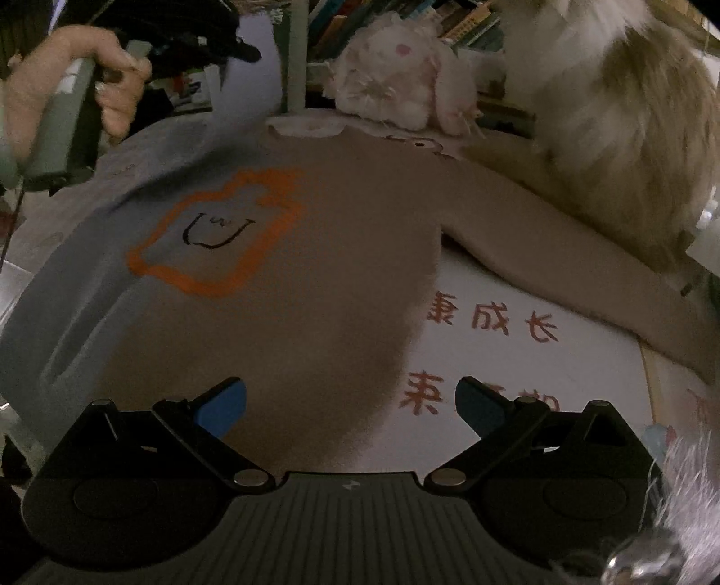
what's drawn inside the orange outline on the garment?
A simple smiley face in dark lines

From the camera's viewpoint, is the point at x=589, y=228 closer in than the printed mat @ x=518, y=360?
No.

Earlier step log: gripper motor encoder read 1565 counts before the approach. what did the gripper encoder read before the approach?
1565 counts

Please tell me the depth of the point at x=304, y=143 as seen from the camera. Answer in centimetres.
The depth of the point at x=304, y=143 is 38.3 centimeters.

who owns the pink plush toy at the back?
Can't tell from the photo

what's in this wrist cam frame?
A long-sleeved top is spread out over a white surface with red Chinese characters, with the gripper's dark jaws in front, a hand holding a dark device at upper left, and a fluffy thing, a pink plush and books at the back.

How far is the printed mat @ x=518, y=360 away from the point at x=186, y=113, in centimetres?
The 3D distance between the printed mat @ x=518, y=360 and the point at x=186, y=113 comes to 80.0 centimeters.

